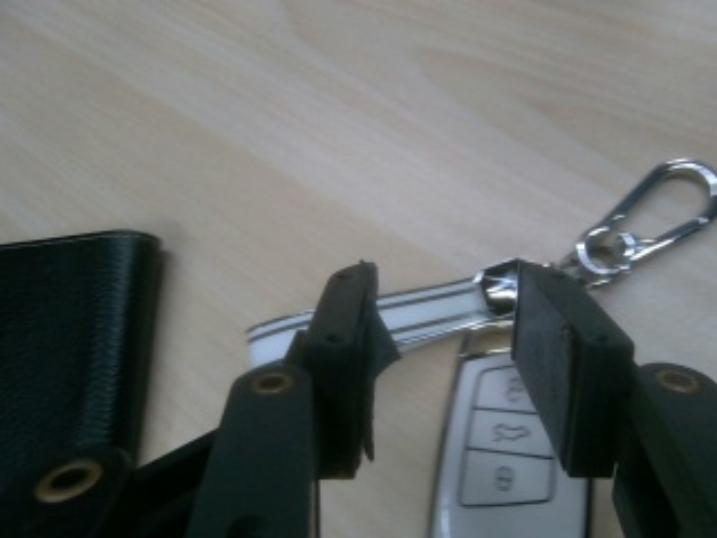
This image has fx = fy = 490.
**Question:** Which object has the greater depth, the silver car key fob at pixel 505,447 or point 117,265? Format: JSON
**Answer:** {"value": "point 117,265"}

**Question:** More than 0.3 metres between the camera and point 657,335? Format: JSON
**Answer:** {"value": false}

